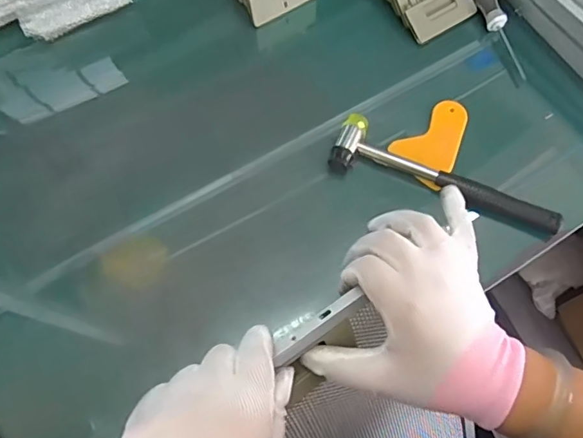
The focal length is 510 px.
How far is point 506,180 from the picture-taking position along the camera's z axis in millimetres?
1433

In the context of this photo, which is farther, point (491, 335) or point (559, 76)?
point (559, 76)

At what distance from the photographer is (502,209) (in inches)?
19.86

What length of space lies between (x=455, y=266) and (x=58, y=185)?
794 mm

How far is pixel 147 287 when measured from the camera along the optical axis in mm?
1049

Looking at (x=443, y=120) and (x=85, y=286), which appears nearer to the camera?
(x=443, y=120)

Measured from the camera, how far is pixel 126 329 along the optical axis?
41.23 inches

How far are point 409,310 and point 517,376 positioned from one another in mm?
89

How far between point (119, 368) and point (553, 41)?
90.1 centimetres

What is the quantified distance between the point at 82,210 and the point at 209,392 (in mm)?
764

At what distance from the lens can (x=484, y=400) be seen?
315 mm

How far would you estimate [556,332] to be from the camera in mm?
1155

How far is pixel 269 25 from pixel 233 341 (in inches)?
28.30

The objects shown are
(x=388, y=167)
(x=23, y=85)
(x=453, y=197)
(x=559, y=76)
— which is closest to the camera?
(x=453, y=197)

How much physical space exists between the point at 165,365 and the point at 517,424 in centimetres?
83.4

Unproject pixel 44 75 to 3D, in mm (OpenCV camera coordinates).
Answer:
(-523, -304, 1159)

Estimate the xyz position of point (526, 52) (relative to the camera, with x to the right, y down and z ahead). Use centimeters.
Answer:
(29.1, -20.5, 60.9)

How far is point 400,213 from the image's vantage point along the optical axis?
35.6 cm

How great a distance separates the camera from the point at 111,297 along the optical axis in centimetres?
102.2

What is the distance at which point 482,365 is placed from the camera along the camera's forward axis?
0.312m

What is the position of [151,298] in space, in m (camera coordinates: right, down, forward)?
(-0.280, 0.163, 1.054)

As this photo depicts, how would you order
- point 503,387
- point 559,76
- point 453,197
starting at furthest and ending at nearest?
point 559,76 → point 453,197 → point 503,387

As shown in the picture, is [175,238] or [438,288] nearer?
[438,288]
